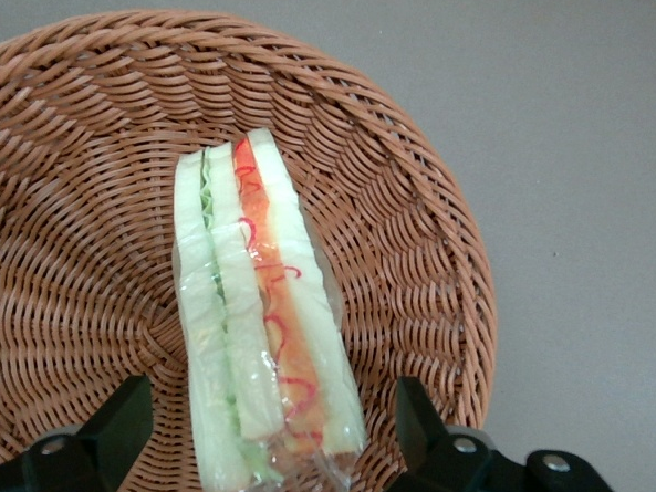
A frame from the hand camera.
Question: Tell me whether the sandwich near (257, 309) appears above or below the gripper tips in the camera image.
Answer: above

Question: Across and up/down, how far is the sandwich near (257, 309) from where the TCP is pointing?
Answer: left: 0.2 in and up: 1.4 in

